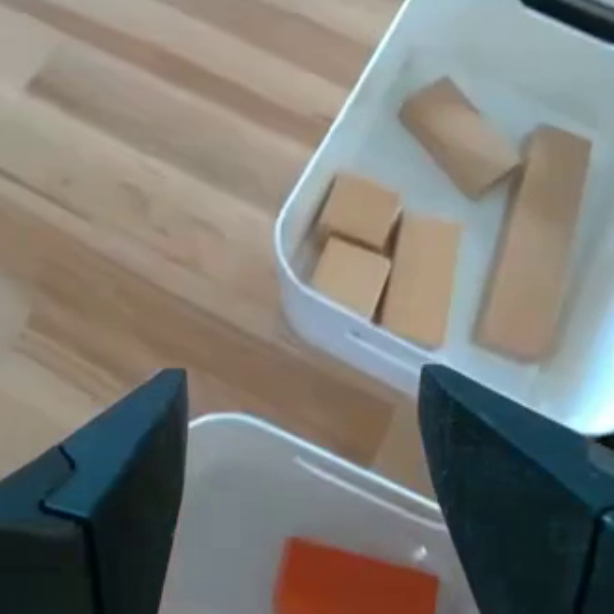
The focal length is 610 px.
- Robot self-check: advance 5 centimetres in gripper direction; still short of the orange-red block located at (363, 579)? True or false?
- True
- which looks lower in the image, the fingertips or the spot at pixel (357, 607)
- The spot at pixel (357, 607)
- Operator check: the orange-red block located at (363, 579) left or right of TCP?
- Right
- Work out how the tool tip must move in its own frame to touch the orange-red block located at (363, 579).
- Right: 3.4 centimetres; down: 14.1 centimetres; forward: 9.4 centimetres
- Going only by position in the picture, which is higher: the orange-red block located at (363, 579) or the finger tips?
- The finger tips
